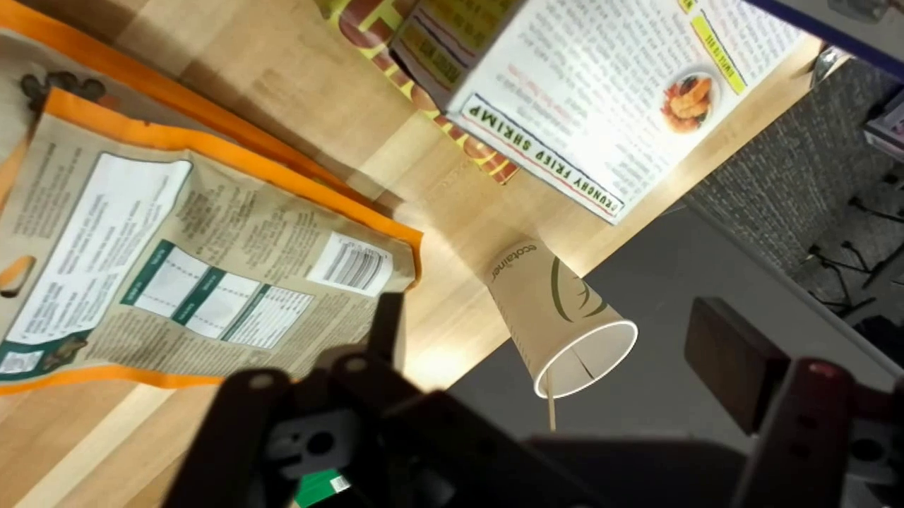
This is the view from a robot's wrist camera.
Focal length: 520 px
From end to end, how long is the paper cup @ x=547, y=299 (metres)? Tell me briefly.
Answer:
close to 0.128 m
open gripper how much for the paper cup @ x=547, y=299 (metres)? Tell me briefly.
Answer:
Maybe 0.075 m.
